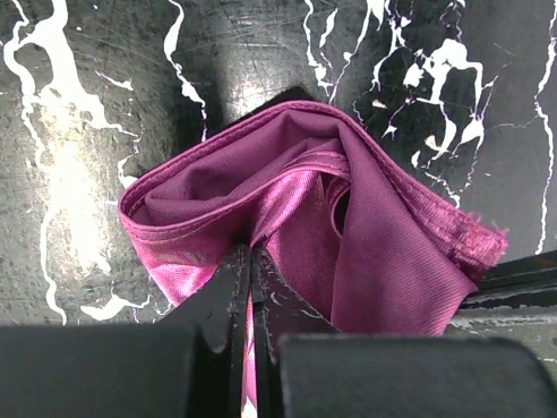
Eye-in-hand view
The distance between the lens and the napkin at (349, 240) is 12.8 cm.
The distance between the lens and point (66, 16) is 12.5 cm.
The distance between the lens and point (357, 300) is 12.3 cm.
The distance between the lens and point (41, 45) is 12.7 cm.
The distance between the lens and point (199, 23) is 13.4 cm.
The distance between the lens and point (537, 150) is 17.9 cm.
